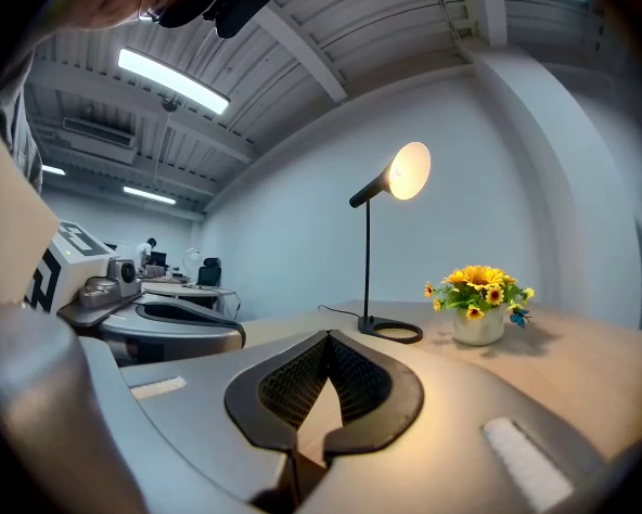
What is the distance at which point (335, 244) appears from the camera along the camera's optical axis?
132.7 centimetres

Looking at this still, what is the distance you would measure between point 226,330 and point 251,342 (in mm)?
294

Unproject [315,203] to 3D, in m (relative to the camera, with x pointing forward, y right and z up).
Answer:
(1.515, -0.059, 0.512)

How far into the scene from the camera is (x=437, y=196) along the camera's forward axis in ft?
2.89

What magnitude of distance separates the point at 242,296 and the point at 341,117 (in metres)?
2.56

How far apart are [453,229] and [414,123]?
38.12 inches

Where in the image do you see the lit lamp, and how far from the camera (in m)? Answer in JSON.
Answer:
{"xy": [408, 172], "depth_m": 0.372}

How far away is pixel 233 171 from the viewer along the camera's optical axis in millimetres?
2928

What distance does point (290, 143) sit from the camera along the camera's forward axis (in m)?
1.90

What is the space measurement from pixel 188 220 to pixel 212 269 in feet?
8.77

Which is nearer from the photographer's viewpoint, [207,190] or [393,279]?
[393,279]

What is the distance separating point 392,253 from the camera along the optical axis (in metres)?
1.03

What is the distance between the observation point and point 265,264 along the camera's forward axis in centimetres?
188.6

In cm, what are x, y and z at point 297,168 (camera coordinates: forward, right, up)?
(173.4, -27.4, 101.4)

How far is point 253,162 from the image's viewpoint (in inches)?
94.41

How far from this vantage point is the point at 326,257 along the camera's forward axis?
1.36 m

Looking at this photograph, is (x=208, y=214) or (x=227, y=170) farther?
(x=208, y=214)

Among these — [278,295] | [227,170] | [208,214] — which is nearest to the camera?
[278,295]
